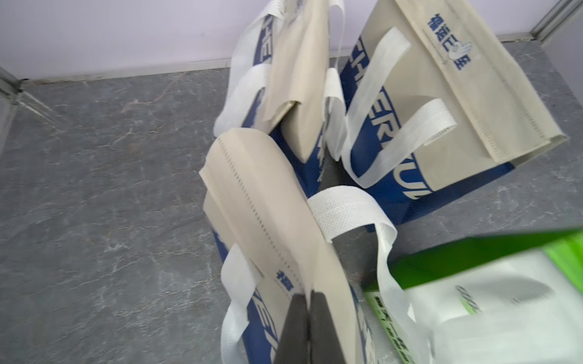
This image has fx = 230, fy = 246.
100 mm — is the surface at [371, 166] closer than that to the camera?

No.

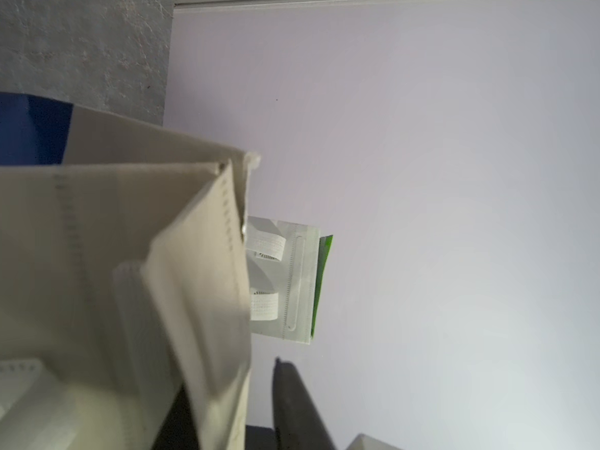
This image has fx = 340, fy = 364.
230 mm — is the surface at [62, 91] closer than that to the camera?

No.

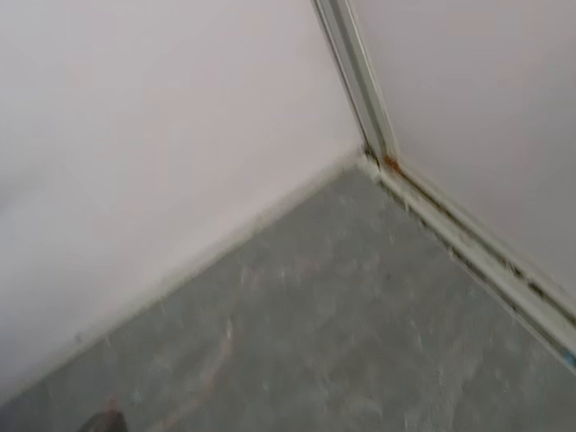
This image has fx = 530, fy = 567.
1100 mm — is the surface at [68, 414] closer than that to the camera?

Yes.

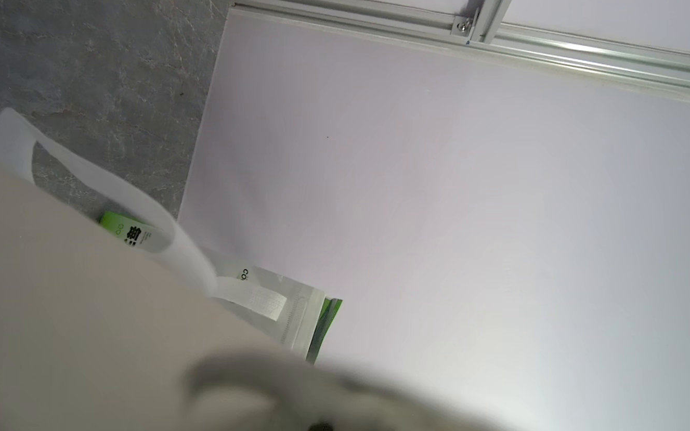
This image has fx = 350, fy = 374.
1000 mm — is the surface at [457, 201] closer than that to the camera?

Yes.

